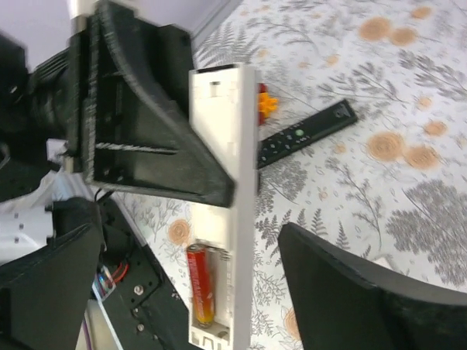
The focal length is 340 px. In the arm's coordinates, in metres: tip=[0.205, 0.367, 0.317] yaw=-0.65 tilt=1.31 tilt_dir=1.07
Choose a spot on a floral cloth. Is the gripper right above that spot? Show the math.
Floral cloth: pixel (398, 187)
Where the gripper would land: (214, 242)
Error right in the picture: about 0.102 m
Error up in the picture: about 0.112 m
Picture right, in the arm's axes = (cos(yaw), sin(yaw)) = (cos(-0.65), sin(-0.65)) = (0.796, -0.605)
Picture up, in the arm's axes = (-sin(yaw), cos(yaw)) = (0.605, 0.796)
Move = error right * picture right + error up * picture up = 0.102 * (0.796, -0.605) + 0.112 * (0.605, 0.796) = (0.149, 0.027) m
Goal = tip + move = (0.205, 0.367) + (0.149, 0.027) = (0.354, 0.394) m
Distance to move = sqrt(0.149^2 + 0.027^2) = 0.151 m
Lined up (within 0.02 m)? 0.151 >= 0.02, so no
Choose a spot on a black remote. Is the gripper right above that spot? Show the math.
Black remote: pixel (336, 116)
Where the gripper would land: (214, 242)
Error right in the picture: about 0.054 m
Error up in the picture: about 0.218 m
Picture right, in the arm's axes = (cos(yaw), sin(yaw)) = (cos(-0.65), sin(-0.65)) = (0.796, -0.605)
Picture up, in the arm's axes = (-sin(yaw), cos(yaw)) = (0.605, 0.796)
Move = error right * picture right + error up * picture up = 0.054 * (0.796, -0.605) + 0.218 * (0.605, 0.796) = (0.175, 0.141) m
Goal = tip + move = (0.205, 0.367) + (0.175, 0.141) = (0.380, 0.508) m
Distance to move = sqrt(0.175^2 + 0.141^2) = 0.225 m
Lined up (within 0.02 m)? 0.225 >= 0.02, so no
